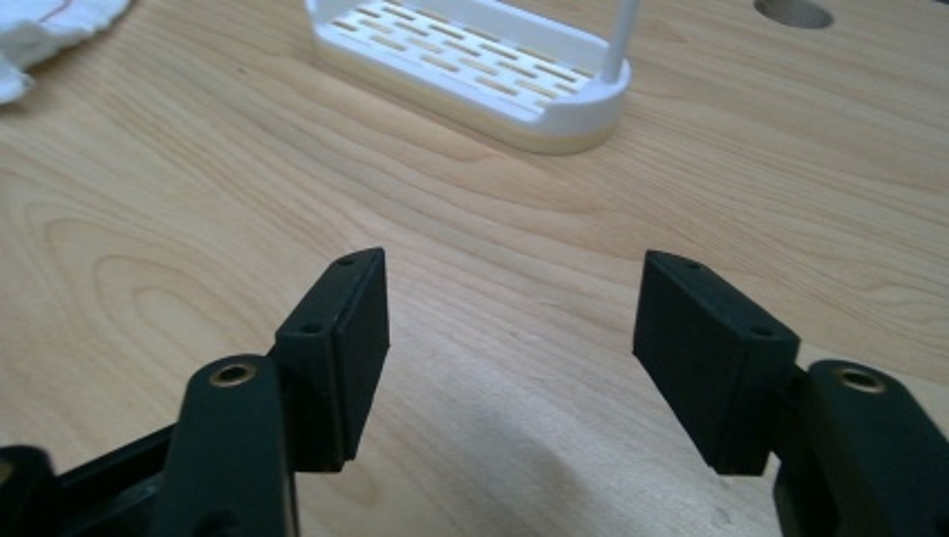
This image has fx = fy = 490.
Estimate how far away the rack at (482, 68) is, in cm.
22.6
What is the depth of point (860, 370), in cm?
6.7
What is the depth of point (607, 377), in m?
0.143
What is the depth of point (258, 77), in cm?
23.6
